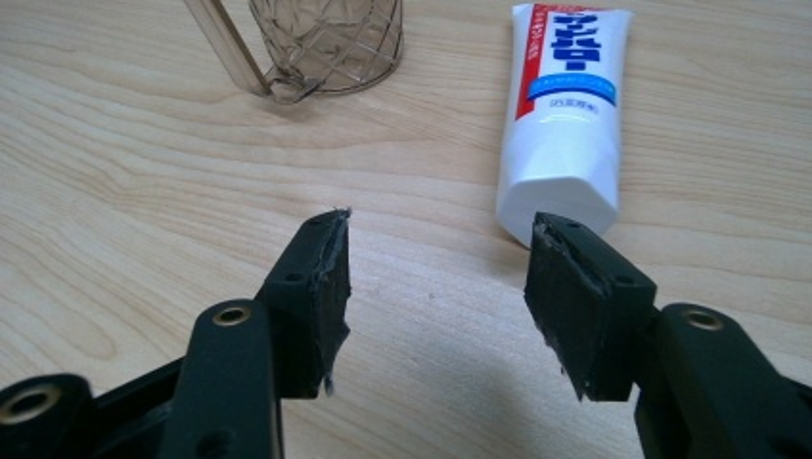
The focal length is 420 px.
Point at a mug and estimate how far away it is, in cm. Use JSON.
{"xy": [334, 39], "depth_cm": 18.8}
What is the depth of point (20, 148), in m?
0.21
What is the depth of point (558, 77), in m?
0.15
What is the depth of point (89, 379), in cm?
13.7
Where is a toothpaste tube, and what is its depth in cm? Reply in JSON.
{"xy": [560, 173], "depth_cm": 11.9}
